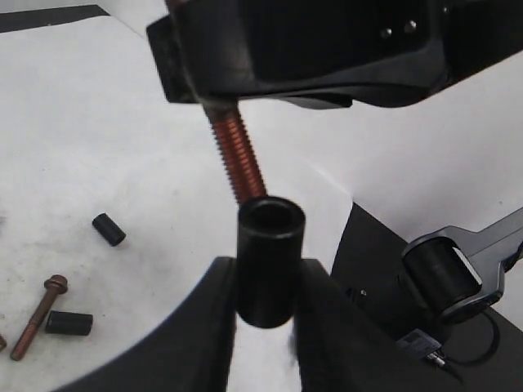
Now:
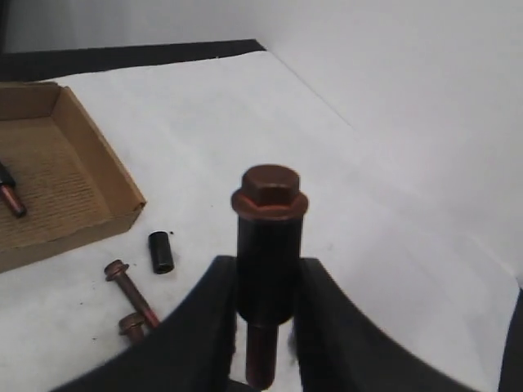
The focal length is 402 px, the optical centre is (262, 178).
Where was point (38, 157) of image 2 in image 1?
out of view
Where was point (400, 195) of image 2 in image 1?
hidden
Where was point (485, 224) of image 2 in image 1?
[324, 155]
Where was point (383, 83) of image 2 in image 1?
hidden
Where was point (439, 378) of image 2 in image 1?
on the gripper
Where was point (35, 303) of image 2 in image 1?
out of view
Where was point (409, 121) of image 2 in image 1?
hidden
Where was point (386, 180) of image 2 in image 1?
hidden
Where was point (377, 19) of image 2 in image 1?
out of view
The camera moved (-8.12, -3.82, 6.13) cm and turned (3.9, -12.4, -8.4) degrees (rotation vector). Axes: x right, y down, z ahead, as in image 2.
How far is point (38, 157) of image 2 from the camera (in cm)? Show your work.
Match in image 1: out of view, so can't triangulate
Depth ≈ 36.6 cm
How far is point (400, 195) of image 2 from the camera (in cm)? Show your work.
Match in image 1: hidden, so can't triangulate
Depth ≈ 65.3 cm
